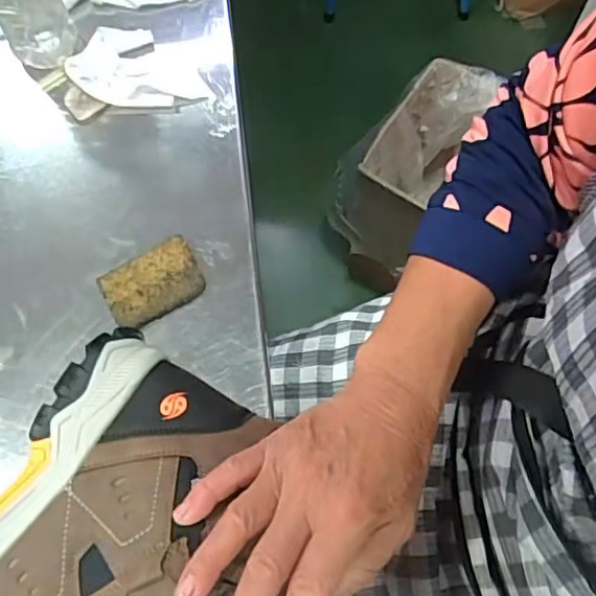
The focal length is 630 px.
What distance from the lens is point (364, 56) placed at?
151.6 centimetres

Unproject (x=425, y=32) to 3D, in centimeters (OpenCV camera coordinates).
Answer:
(30.8, -64.7, 153.6)

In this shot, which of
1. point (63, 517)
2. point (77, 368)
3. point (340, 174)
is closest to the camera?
point (63, 517)

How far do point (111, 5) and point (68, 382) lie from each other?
0.39 meters

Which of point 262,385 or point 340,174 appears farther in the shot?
point 340,174

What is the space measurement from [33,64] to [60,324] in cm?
25.2

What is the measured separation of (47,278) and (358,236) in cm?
65.2

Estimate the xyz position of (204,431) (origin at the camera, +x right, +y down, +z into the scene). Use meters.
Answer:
(-0.053, 0.074, 0.351)

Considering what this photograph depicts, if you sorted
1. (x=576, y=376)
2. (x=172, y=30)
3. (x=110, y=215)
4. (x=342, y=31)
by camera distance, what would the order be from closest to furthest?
(x=576, y=376), (x=110, y=215), (x=172, y=30), (x=342, y=31)

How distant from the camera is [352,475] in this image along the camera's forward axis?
302 millimetres

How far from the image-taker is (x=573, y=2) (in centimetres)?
155.3

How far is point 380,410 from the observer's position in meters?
0.33

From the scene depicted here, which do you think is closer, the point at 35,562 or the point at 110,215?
the point at 35,562

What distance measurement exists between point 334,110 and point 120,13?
1.01 meters

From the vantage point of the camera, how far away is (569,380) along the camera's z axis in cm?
29.1

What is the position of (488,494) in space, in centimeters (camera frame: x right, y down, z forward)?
(11.4, 11.7, 38.2)

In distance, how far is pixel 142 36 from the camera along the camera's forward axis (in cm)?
54.8

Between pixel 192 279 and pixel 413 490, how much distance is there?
0.22 metres

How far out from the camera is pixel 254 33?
1.52 m

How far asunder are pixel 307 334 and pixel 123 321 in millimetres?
154

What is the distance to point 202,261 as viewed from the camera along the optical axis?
463mm

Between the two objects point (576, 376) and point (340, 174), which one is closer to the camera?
point (576, 376)

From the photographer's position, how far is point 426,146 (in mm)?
1106
